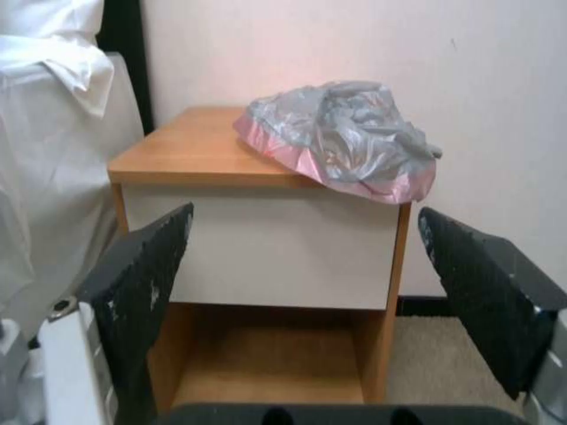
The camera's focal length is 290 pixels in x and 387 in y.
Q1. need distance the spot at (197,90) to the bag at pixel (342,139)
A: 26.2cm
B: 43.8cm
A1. B

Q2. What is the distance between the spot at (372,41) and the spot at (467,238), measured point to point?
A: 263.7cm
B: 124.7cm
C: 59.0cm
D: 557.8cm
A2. C

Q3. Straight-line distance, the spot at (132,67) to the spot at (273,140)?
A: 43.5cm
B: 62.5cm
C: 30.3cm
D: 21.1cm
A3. A

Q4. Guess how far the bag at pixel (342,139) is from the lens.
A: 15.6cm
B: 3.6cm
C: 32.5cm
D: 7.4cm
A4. C

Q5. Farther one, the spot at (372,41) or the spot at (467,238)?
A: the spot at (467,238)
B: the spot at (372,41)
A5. B

